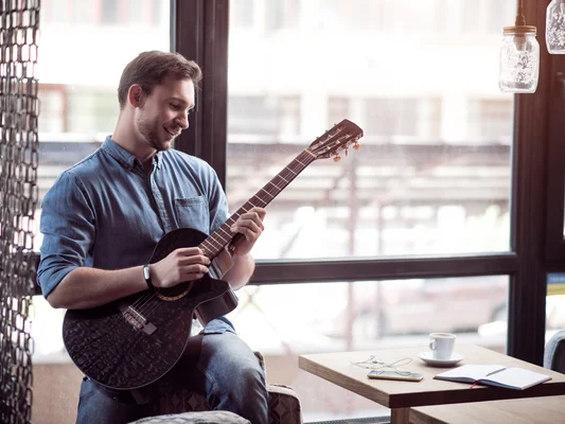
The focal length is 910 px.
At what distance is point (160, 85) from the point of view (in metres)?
2.57

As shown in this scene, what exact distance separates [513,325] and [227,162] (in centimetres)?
127

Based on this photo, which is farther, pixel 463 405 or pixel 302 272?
pixel 302 272

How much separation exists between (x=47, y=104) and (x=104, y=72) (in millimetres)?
212

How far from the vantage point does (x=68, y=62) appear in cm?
295

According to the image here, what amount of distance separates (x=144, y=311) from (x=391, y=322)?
4.06 ft

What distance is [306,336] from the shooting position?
10.7 ft

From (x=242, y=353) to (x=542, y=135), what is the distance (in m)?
1.61

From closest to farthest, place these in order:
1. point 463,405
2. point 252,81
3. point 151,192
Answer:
1. point 463,405
2. point 151,192
3. point 252,81

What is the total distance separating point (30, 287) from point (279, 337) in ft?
4.64

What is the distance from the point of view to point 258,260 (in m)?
3.13

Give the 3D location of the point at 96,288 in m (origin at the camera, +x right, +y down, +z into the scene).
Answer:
(-0.48, 0.20, 2.34)

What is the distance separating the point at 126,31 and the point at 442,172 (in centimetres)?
124

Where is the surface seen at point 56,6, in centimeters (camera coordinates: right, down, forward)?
(-72, -66, 292)

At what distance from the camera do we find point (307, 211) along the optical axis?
10.6 ft

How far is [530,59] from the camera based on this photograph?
239 cm

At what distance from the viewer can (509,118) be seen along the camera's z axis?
3.41m

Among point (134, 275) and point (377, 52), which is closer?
point (134, 275)

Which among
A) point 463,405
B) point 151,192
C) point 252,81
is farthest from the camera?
point 252,81

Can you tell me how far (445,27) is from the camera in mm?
3306

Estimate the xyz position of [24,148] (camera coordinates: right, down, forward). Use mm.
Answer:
(-550, -135, 1938)

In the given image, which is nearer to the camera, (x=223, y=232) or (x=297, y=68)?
(x=223, y=232)

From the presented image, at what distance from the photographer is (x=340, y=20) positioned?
3190 mm
